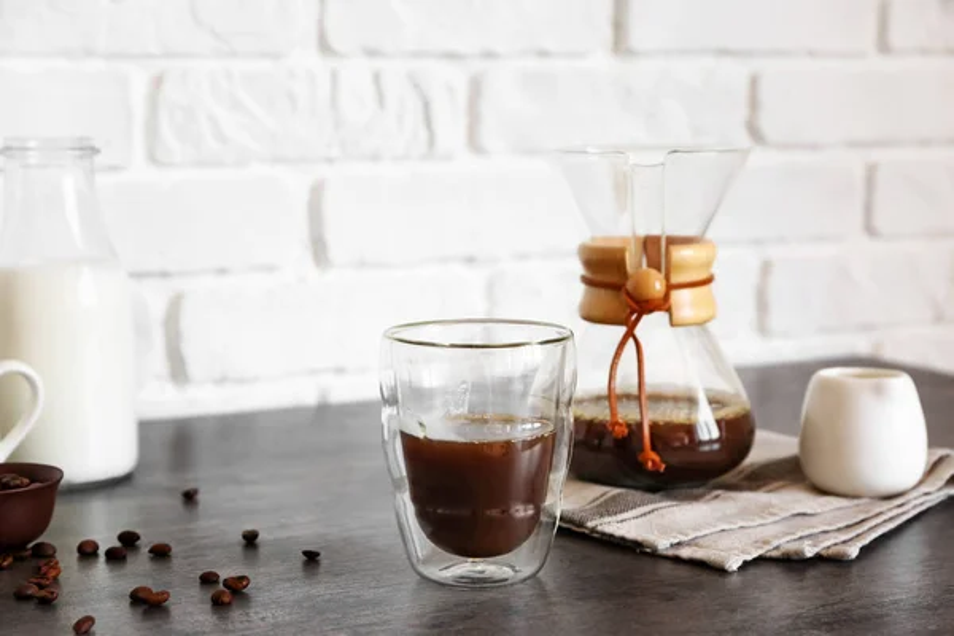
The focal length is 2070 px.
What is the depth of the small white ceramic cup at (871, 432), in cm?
110.4
